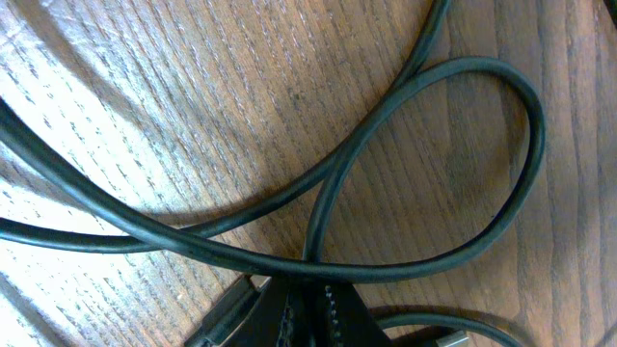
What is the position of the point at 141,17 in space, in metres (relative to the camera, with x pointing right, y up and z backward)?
(-0.040, 0.037, -0.074)

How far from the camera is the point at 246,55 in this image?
0.263 ft

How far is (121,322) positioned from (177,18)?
89mm

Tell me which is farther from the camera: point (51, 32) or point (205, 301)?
point (205, 301)

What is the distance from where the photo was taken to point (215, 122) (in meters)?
0.08

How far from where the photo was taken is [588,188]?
4.46 inches

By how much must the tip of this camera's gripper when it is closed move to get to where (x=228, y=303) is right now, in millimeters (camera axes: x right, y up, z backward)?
(-24, -6, -1)

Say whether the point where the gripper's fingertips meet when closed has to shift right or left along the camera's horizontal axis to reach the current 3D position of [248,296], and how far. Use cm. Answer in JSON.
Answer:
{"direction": "left", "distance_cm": 1.8}

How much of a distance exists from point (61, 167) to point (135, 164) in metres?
0.02

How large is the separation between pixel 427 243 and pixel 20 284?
12.2 centimetres

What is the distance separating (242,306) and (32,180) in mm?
65

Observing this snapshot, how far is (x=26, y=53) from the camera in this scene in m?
0.07

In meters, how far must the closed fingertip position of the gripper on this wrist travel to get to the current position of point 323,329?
0.02

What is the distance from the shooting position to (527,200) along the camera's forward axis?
4.32 inches

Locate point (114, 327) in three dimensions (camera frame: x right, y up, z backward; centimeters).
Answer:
(-6.0, -4.7, -9.5)

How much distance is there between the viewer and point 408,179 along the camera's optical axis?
0.324 feet

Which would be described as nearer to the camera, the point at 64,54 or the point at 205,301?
the point at 64,54

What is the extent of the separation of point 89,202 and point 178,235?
0.070 feet

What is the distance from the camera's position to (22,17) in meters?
0.07

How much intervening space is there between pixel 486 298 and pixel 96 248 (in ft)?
0.44

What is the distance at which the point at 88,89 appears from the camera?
7.6 centimetres

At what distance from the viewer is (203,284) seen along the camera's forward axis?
0.10m

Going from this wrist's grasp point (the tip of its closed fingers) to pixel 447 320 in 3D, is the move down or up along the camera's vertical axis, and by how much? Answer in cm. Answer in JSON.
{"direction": "down", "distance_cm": 2.1}

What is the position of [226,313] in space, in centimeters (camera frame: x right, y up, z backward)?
(-2.6, -4.3, -9.6)
